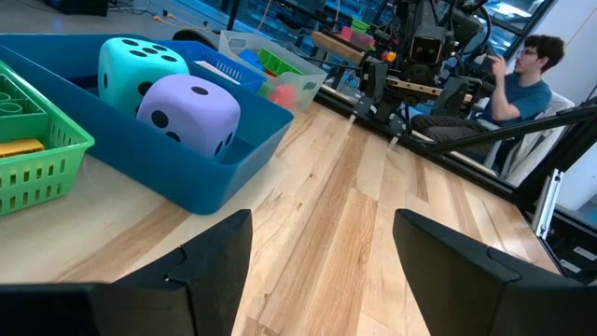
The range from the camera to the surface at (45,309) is 3.5cm.
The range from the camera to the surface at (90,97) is 24.6cm.
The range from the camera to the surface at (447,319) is 7.6cm.
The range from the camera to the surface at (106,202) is 25.3cm.
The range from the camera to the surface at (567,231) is 64.5cm.
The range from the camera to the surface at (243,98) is 41.9cm.
